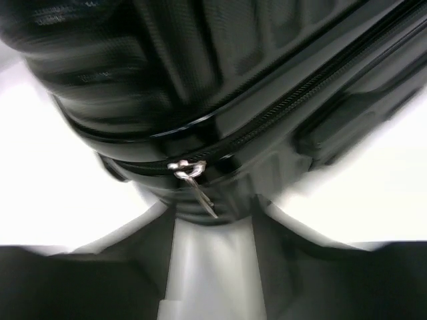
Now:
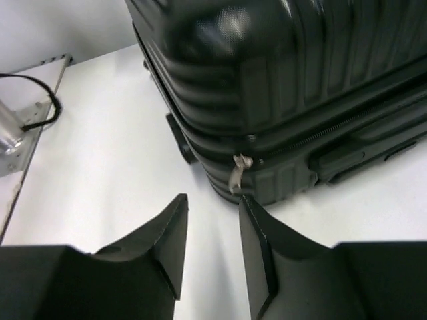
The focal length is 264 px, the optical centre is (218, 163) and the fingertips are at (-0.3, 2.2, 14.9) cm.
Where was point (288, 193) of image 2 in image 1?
[272, 194]
